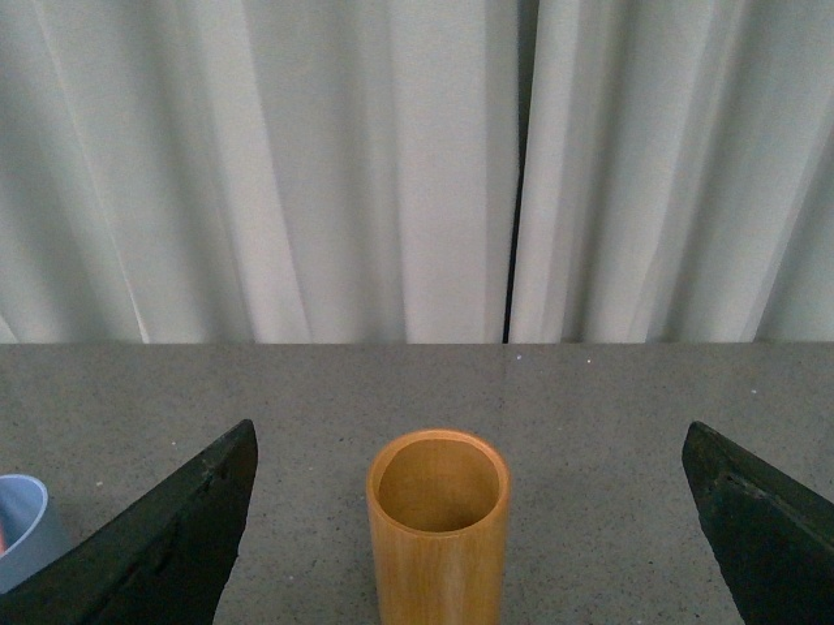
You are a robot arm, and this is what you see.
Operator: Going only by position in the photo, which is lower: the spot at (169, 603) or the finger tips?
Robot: the spot at (169, 603)
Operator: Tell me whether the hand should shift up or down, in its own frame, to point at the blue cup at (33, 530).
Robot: down
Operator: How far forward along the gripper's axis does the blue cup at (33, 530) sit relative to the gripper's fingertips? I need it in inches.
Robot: 5 in
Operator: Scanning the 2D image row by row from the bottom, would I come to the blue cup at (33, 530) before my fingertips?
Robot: yes
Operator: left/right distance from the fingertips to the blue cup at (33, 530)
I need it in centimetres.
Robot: left: 24 cm
